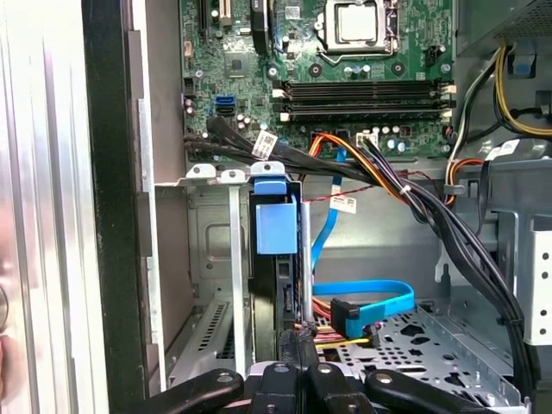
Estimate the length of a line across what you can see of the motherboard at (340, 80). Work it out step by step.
Actual size ≈ 24.0 cm
Edge pixels: (183, 80), (451, 80)
Apparent size = 451 - 183 = 268 px
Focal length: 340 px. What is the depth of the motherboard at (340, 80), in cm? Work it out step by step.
Distance = focal length × actual size / apparent size = 340 × 24.0 / 268 = 30.4 cm
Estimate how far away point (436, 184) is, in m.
0.321
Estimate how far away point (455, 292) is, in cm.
31.8
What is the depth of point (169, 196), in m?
0.271
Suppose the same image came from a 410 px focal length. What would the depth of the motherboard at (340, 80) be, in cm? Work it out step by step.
Distance = focal length × actual size / apparent size = 410 × 24.0 / 268 = 36.7 cm
